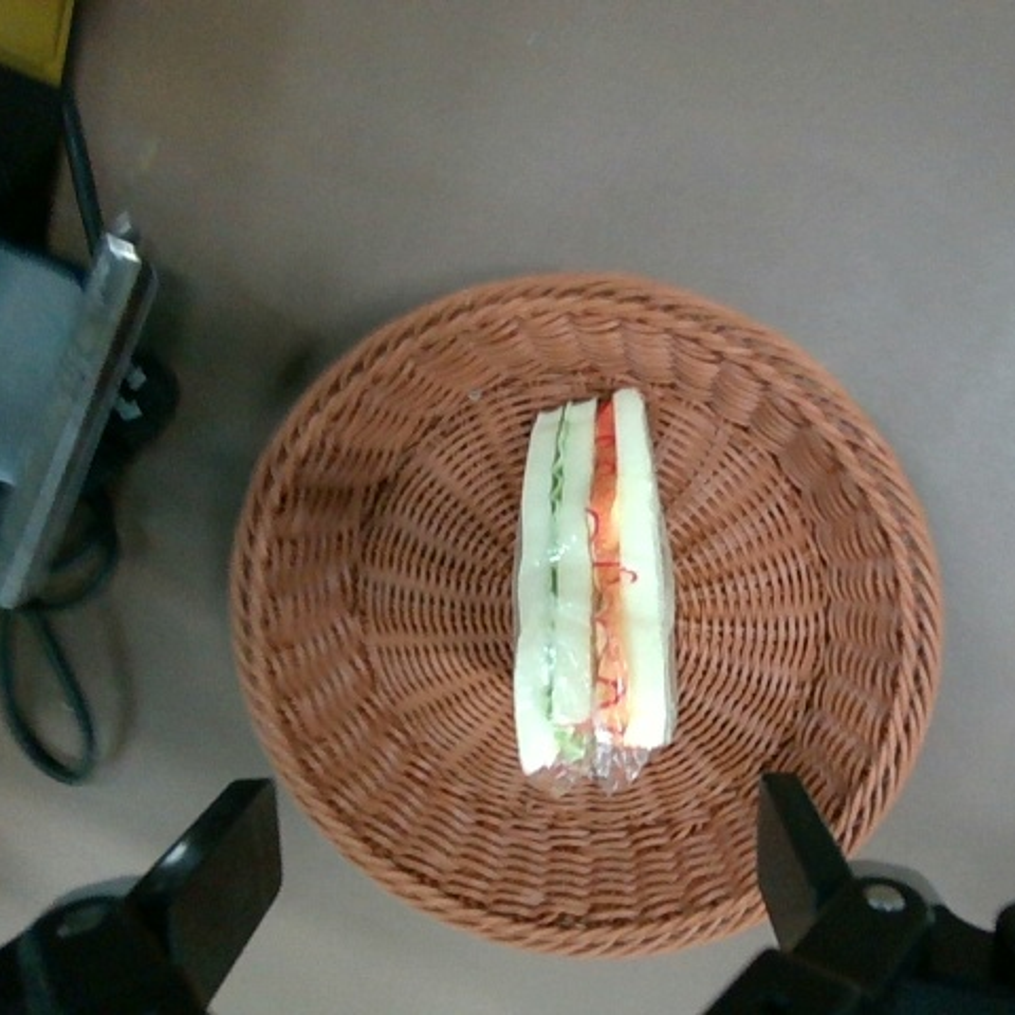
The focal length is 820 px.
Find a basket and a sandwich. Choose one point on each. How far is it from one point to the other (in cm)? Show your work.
Basket: pixel (352, 616), depth: about 38.3 cm
Sandwich: pixel (597, 593), depth: about 27.7 cm
Gap in the image plane: about 12.1 cm
Depth gap = 38.3 - 27.7 = 10.6 cm
Straight-line distance = sqrt(gap in the image plane^2 + depth gap^2) = sqrt(12.1^2 + 10.6^2) = 16.1 cm
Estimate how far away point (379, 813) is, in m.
0.37
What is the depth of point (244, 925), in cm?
12.9
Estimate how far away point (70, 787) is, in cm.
43.2
